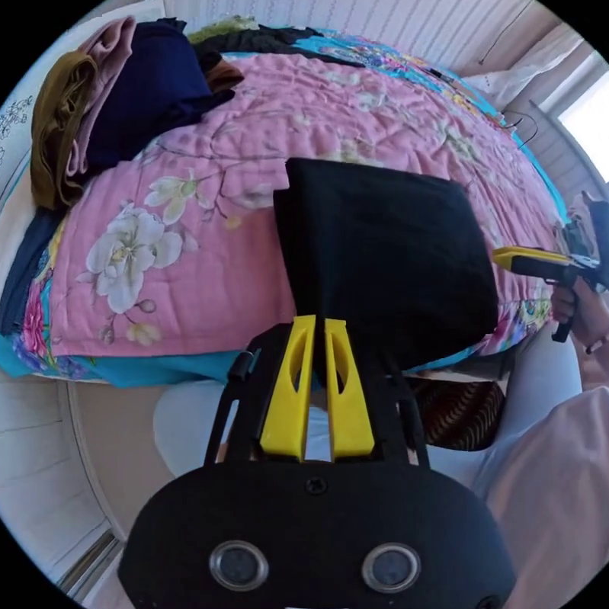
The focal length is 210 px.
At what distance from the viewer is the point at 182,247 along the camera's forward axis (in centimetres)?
22.2

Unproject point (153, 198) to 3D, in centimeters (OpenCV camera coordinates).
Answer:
(-19.7, -13.7, 22.3)

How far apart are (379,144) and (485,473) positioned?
0.593 meters

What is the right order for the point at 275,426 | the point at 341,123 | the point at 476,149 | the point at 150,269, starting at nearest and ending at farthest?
the point at 275,426 < the point at 150,269 < the point at 341,123 < the point at 476,149

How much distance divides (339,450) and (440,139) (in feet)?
2.210

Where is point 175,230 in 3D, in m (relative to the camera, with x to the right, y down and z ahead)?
(-0.152, -0.087, 0.222)

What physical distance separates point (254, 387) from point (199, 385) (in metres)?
0.216

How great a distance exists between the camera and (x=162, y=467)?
7.84 inches

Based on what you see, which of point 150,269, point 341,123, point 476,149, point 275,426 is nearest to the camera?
point 275,426

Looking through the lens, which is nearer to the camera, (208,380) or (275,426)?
(275,426)

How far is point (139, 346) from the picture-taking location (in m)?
0.213

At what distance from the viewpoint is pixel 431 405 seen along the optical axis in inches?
16.87

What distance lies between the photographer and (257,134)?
0.275 m

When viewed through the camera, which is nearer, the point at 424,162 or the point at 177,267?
the point at 177,267

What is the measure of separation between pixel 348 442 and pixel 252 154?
13.40 inches

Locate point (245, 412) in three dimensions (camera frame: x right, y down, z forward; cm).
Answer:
(-2.2, 3.8, 6.9)

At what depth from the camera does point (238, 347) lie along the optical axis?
0.771 feet

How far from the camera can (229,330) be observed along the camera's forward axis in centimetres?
23.0

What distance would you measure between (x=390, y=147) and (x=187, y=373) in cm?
49.2

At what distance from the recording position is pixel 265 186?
0.254 metres

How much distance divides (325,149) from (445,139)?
0.414 metres

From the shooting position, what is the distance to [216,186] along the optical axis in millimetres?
243

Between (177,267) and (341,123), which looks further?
(341,123)
